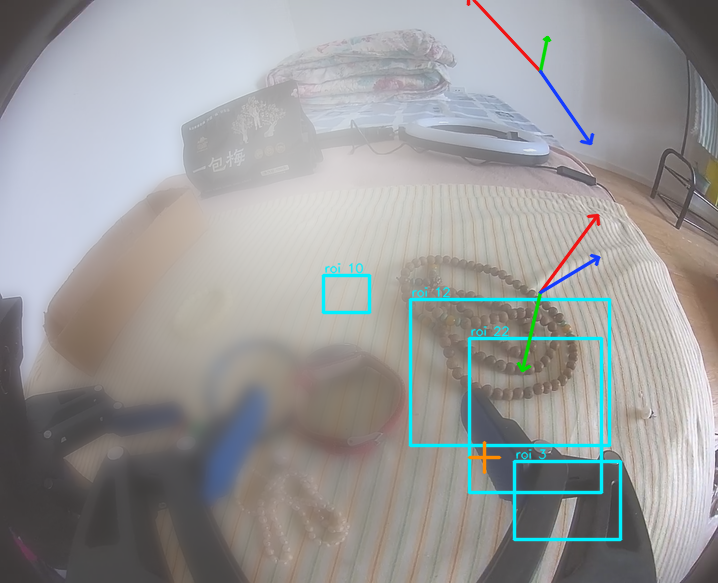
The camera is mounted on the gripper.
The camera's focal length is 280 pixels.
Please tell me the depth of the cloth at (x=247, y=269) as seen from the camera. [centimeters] 24.0 cm.
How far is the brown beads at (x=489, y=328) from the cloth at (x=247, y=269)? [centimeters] 20.9 cm.
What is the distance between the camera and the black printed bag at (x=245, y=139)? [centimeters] 34.5 cm.
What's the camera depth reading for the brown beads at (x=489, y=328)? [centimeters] 15.6 cm.
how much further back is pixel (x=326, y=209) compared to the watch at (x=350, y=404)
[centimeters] 13.3 cm.
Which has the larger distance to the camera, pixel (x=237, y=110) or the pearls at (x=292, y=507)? Pixel (x=237, y=110).
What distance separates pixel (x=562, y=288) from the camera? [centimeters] 17.0 cm.
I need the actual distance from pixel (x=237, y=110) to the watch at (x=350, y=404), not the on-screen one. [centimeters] 44.2 cm.
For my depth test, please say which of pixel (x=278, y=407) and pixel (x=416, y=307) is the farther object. Pixel (x=416, y=307).
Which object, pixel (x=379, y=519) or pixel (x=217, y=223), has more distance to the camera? Pixel (x=217, y=223).
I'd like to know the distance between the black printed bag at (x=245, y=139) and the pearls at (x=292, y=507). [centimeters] 46.1 cm.
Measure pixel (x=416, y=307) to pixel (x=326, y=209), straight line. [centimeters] 16.6 cm.
